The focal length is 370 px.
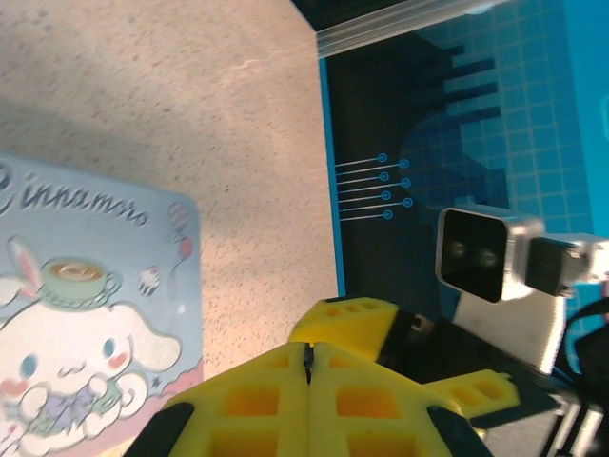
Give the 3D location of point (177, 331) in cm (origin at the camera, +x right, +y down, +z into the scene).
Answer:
(-7.4, 6.1, 21.5)

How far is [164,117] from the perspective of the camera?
12.83 inches

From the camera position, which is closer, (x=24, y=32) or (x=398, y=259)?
(x=24, y=32)

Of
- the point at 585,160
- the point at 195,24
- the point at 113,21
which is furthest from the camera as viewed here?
the point at 585,160

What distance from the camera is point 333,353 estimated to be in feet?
0.27

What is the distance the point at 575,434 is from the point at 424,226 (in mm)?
559

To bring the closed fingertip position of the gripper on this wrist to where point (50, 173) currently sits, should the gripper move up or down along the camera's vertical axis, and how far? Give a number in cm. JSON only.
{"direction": "up", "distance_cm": 5.8}

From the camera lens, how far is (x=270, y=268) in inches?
18.41

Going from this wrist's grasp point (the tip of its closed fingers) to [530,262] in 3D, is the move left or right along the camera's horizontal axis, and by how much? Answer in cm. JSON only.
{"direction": "right", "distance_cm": 10.0}

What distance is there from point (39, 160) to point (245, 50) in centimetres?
31.5

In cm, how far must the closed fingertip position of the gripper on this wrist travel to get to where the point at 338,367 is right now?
1.6

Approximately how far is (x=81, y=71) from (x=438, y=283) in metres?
0.61

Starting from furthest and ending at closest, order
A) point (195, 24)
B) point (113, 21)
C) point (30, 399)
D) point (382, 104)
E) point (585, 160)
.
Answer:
1. point (382, 104)
2. point (585, 160)
3. point (195, 24)
4. point (113, 21)
5. point (30, 399)

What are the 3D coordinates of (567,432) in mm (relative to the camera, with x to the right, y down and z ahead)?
(102, 79, 142)

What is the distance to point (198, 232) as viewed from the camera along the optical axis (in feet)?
0.79

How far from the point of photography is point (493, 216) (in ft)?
0.56

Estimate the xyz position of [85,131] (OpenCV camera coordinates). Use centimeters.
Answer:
(-15.3, -6.7, 25.6)

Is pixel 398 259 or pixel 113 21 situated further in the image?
pixel 398 259

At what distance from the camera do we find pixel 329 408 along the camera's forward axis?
0.06m

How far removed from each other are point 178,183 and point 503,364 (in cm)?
28.4

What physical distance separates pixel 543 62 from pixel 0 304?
761mm

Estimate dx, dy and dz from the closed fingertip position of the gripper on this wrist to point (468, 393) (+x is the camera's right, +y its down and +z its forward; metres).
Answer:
(0.058, 0.025, 0.039)

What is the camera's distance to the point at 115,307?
180 mm

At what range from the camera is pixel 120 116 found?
28.4 cm

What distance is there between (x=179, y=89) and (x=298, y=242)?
27.4cm

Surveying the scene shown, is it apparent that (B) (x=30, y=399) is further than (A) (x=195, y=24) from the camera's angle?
No

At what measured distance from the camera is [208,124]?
0.38 metres
